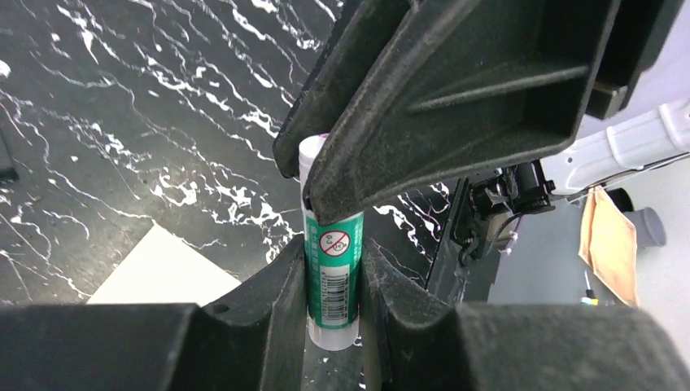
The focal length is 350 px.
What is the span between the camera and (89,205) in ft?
1.01

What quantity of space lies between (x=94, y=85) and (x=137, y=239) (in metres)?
0.16

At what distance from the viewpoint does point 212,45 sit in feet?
1.40

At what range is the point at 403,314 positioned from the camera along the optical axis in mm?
70

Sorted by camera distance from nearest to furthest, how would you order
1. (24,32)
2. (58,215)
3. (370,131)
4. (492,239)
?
1. (370,131)
2. (58,215)
3. (24,32)
4. (492,239)

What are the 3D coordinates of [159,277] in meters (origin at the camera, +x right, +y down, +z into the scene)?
(-0.164, 0.072, 0.320)

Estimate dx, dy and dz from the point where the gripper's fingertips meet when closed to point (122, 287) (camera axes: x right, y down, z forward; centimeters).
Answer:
(-18.5, 6.0, 15.3)

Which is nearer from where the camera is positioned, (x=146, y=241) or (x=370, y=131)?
(x=370, y=131)

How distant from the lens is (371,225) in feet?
1.55

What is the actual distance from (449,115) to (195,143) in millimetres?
345

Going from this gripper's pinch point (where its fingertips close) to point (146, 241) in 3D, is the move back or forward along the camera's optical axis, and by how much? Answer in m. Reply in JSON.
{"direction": "forward", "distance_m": 0.174}

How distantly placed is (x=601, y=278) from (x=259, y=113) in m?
0.79

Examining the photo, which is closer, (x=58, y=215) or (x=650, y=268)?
(x=58, y=215)

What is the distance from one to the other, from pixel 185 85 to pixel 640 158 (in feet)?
1.74

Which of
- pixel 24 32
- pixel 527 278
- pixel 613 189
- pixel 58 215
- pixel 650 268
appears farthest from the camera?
pixel 613 189

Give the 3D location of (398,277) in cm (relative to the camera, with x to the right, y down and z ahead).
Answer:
(1.6, 2.1, 9.7)

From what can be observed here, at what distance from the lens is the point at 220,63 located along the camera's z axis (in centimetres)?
42.4

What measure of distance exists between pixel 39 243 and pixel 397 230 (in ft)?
1.28

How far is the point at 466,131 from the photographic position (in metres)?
0.09

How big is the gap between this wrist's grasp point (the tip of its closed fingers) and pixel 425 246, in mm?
393

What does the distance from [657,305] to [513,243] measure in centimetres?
214.3

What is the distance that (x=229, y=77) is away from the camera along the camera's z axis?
42.5 cm

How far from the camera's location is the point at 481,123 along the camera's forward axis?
0.307 feet

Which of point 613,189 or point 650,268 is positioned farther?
point 613,189

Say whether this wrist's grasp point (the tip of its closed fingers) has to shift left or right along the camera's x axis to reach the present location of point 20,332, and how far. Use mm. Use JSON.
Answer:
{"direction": "left", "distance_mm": 27}

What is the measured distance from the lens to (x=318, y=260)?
0.381ft

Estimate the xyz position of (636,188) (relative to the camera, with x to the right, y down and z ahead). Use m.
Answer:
(2.175, -0.076, 2.532)
